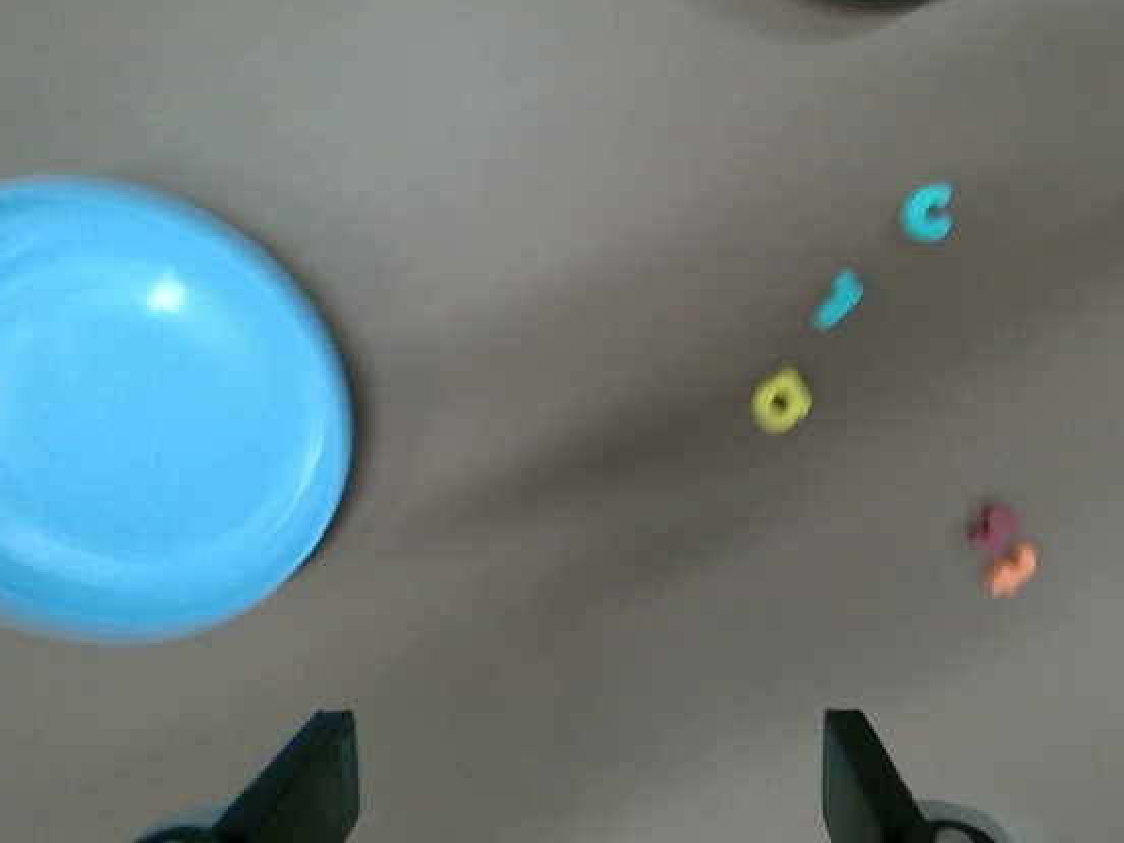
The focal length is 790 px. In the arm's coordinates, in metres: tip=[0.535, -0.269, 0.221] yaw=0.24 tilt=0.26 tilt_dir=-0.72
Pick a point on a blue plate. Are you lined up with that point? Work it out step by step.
Blue plate: at (167, 398)
Going straight down, the gripper lands at: (546, 414)
Offset right in the picture: about -0.169 m
Offset up in the picture: about 0.021 m
Picture right, in the arm's axes = (cos(yaw), sin(yaw)) = (cos(0.24), sin(0.24)) = (0.971, 0.238)
Picture up, in the arm's axes = (-sin(yaw), cos(yaw)) = (-0.238, 0.971)
Move = offset right * picture right + offset up * picture up = -0.169 * (0.971, 0.238) + 0.021 * (-0.238, 0.971) = (-0.169, -0.020) m
Goal = tip + move = (0.535, -0.269) + (-0.169, -0.020) = (0.366, -0.289) m
Distance to move = sqrt((-0.169)^2 + (-0.020)^2) = 0.170 m
Lined up (within 0.02 m)? 0.170 >= 0.02, so no
